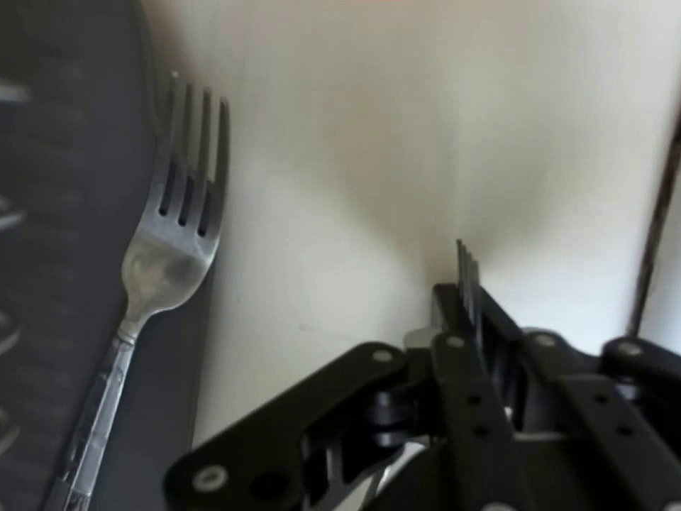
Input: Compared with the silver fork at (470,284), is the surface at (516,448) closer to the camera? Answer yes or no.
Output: Yes.
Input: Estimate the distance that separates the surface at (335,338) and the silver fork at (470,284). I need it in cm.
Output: Approximately 5.0 centimetres.
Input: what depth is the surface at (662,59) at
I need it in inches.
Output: Approximately 5.4 inches.
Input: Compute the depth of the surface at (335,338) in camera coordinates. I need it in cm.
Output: Approximately 17.6 centimetres.
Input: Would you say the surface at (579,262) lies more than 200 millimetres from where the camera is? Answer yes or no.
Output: No.
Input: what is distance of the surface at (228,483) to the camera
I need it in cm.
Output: Approximately 8.4 centimetres.
